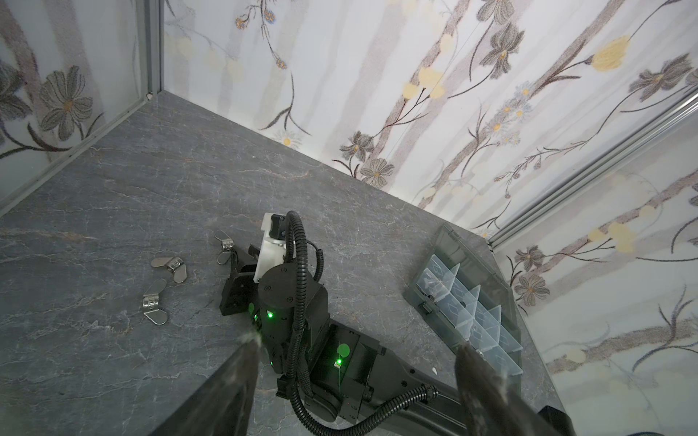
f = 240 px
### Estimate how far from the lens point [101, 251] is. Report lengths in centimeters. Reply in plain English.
The z-distance from the camera to point [101, 251] is 32.9 centimeters.

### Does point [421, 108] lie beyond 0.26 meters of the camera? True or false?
True

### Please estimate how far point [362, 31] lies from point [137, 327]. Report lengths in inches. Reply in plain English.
The distance separating point [362, 31] and point [137, 327] is roughly 24.7 inches.

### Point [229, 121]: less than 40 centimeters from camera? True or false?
False

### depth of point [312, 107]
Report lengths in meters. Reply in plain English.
The camera is separated from point [312, 107] by 0.639 meters.

